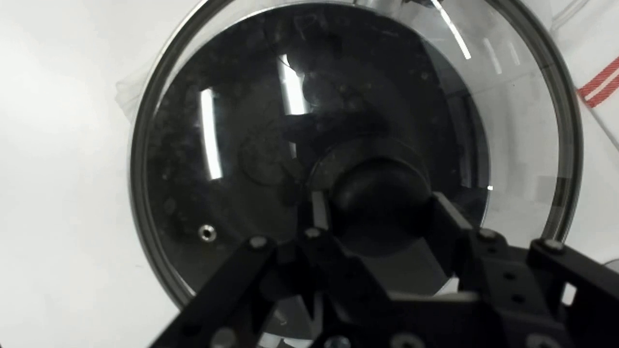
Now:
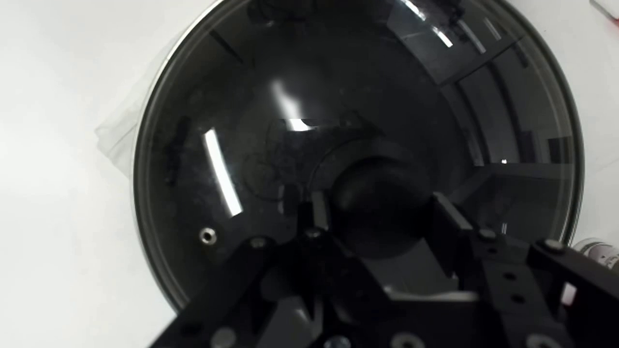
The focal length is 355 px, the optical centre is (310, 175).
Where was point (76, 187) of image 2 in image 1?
[90, 124]
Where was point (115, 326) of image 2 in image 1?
[98, 249]
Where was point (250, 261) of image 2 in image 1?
on the gripper
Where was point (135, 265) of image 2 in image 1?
[126, 201]
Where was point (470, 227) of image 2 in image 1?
on the gripper
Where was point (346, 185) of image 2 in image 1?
moved
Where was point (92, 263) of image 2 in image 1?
[90, 191]
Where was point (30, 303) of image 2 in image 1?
[30, 213]
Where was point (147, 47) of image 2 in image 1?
[176, 19]
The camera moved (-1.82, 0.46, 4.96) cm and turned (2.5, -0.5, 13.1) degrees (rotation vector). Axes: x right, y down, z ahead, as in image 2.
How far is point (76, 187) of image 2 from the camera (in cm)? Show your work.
Match in image 1: (90, 124)
Lens distortion: small
Corrected for the turn = (90, 124) rotated by (-2.5, 0.5, -13.1) degrees = (91, 190)
Disparity in x = 91 - 76 = 15 px
Pixels from centre = 91 - 310 = -219 px
Depth = (focal length · move right - pixels from centre · move ahead) / disparity = (355 · (-1.82) - (-219) · 4.96) / 15 = (-646.1 - (-1086.24)) / 15 = 440.14 / 15 = 29.3 cm
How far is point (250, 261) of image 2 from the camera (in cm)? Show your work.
Match in image 1: it moves with the camera, so can't triangulate
Depth by eye ≈ 10.8 cm
